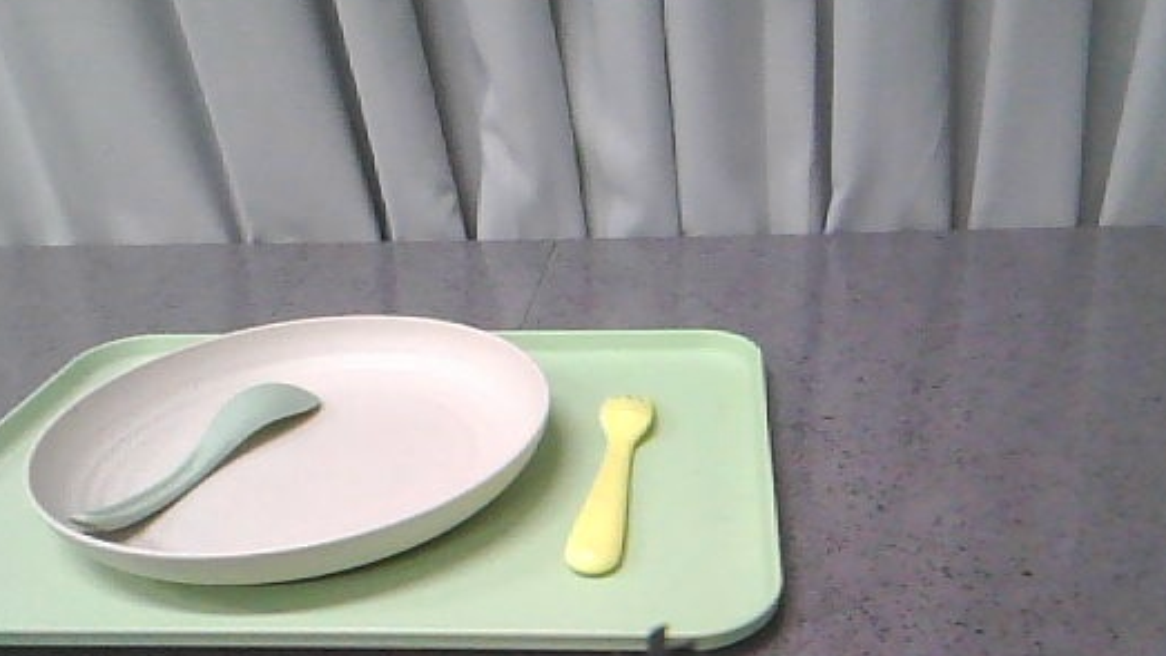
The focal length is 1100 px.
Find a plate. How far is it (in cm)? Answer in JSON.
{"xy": [429, 422], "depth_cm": 53.5}
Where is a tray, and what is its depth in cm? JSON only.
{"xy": [491, 583], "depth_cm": 42.3}
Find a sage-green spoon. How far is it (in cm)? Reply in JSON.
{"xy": [264, 404], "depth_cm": 52.9}
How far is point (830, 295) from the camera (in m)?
0.675
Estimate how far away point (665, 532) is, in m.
0.450
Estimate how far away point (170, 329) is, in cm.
67.4
